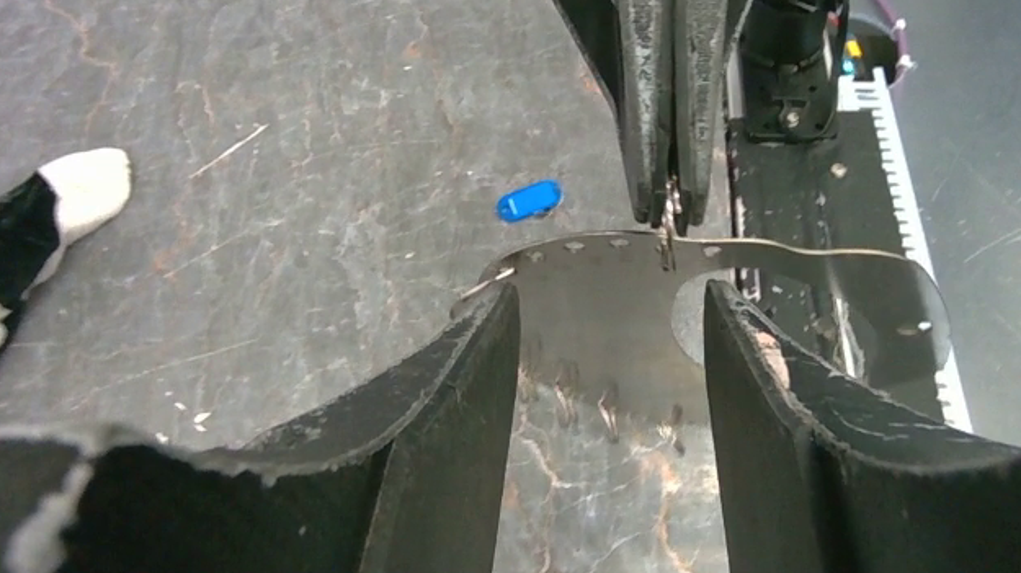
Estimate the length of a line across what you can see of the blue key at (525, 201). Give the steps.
Physical size ≈ 4.7 cm
Opposite edges: (496, 209), (560, 193)
Size in the image = √((560 − 496)² + (209 − 193)²) = 66 px
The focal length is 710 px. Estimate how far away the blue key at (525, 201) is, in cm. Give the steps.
Distance from the camera = focal length × physical size / size in the image = 710 × 4.7 / 66 = 50.6 cm
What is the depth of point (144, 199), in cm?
52.7
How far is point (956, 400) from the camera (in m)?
0.420
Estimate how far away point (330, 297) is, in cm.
47.4
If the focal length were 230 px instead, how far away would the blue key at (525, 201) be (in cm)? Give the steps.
Distance from the camera = focal length × physical size / size in the image = 230 × 4.7 / 66 = 16.4 cm
